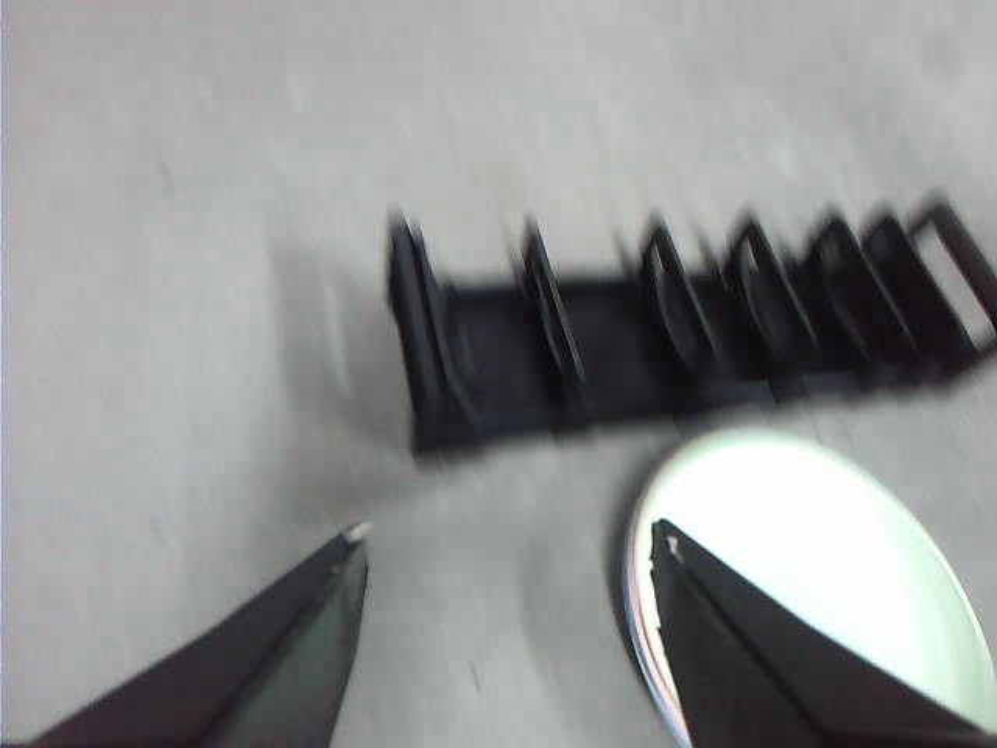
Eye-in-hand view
I need the approach-axis distance from the fingertips to the black rack seen at 538,354. In centimeters, please.
Answer: 33.9
Is the black rack seen at 538,354 further left than the gripper is?
Answer: no
